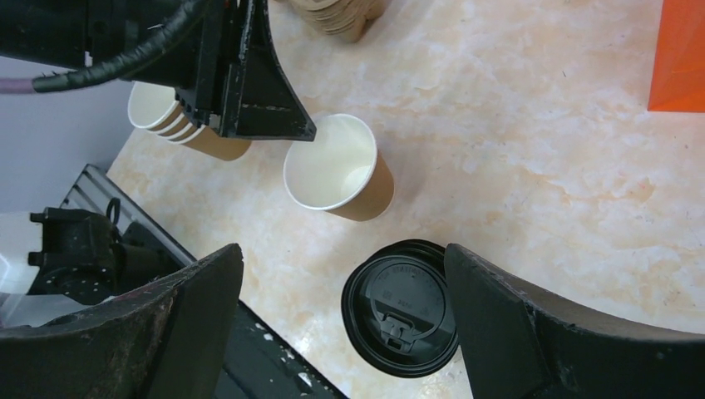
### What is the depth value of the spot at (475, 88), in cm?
36.7 centimetres

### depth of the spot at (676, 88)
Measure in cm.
26.1 centimetres

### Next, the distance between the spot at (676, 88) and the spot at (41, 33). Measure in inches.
15.9 inches

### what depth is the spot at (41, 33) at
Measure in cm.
18.1 centimetres

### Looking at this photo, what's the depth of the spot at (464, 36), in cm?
39.1 centimetres

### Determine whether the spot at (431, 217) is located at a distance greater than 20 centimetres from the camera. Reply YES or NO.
YES

